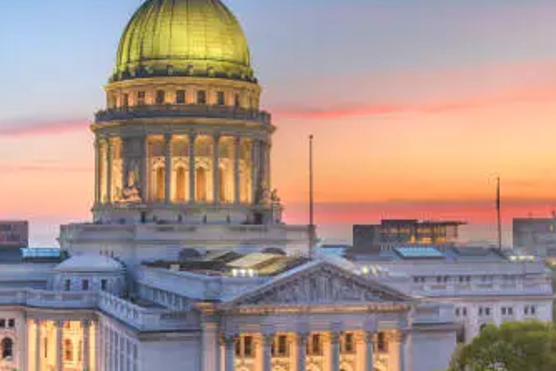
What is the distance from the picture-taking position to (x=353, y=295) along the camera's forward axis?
7463 centimetres

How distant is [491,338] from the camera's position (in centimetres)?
6472

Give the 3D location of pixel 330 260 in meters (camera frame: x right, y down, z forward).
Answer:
(4.12, 5.95, 78.32)

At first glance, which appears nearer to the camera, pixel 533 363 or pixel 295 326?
pixel 533 363

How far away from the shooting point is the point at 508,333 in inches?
2519

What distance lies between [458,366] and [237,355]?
16.2 m

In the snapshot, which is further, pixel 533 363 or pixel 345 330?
pixel 345 330

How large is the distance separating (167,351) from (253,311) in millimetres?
6977

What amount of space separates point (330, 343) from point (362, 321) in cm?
303

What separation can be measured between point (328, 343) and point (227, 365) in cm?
803

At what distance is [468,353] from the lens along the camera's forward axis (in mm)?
65352

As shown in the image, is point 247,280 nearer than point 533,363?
No

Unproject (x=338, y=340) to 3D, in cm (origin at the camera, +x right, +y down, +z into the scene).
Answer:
(450, 1155, 7379)

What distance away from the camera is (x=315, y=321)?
242ft

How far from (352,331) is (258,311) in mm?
7738

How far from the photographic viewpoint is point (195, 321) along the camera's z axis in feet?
238

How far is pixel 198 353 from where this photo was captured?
72399 millimetres

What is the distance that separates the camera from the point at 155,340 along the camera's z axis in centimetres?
7167

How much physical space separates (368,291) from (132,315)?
60.5 feet

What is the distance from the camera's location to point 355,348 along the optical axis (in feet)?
248

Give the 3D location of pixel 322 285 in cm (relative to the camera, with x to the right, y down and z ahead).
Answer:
(326, 745, 7363)
